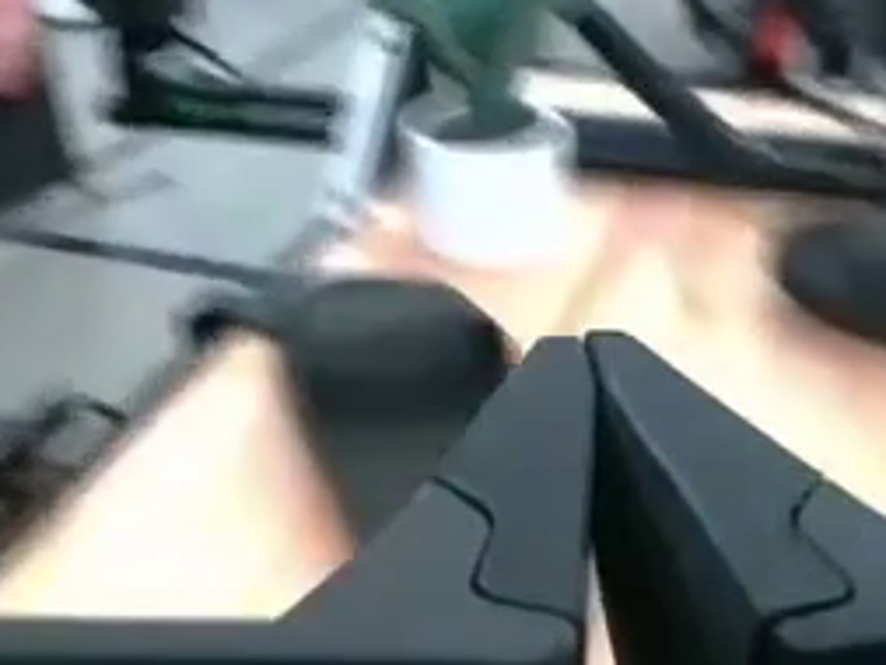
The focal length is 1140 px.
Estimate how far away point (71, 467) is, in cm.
51.3
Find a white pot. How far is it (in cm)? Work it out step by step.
Location: (492, 187)
Edge pixels: (407, 183), (572, 183)
Apparent size = 572 − 407 = 165 px
Physical size ≈ 9.9 cm
Depth = focal length × physical size / apparent size = 1140 × 9.9 / 165 = 68.4 cm
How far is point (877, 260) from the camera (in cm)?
57.6
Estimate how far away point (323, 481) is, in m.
0.485
